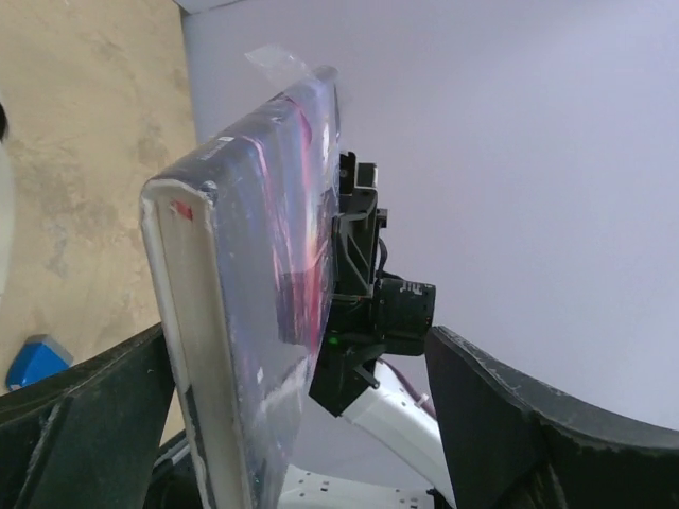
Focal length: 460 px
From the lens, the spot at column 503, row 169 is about 77.0 cm away.
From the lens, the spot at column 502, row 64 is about 76.8 cm away.
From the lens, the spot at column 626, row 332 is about 73.2 cm away.
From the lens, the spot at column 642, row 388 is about 72.8 cm away.
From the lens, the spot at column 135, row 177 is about 61.9 cm away.
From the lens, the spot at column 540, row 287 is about 75.7 cm away.
